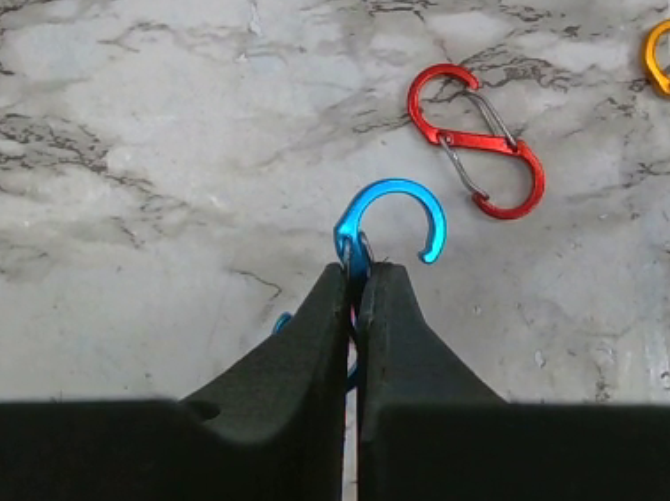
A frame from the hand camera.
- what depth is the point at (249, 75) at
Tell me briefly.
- The depth of the point at (249, 75) is 20.1 centimetres.
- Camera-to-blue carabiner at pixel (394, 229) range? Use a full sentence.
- The distance between the lens and the blue carabiner at pixel (394, 229) is 20.3 centimetres.
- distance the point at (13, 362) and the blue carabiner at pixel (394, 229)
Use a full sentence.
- A string stretched from the point at (13, 362) to the blue carabiner at pixel (394, 229) would measure 11.3 centimetres.
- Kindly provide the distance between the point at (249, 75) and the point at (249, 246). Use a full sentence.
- Going straight from the point at (249, 75) to the point at (249, 246) covers 5.0 centimetres.
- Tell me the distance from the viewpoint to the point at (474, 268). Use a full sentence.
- The distance from the camera to the point at (474, 268) is 20.4 centimetres.
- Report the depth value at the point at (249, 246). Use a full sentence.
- Measured from the camera, the point at (249, 246) is 20.3 centimetres away.
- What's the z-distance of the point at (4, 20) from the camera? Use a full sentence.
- The image puts the point at (4, 20) at a depth of 20.0 centimetres.
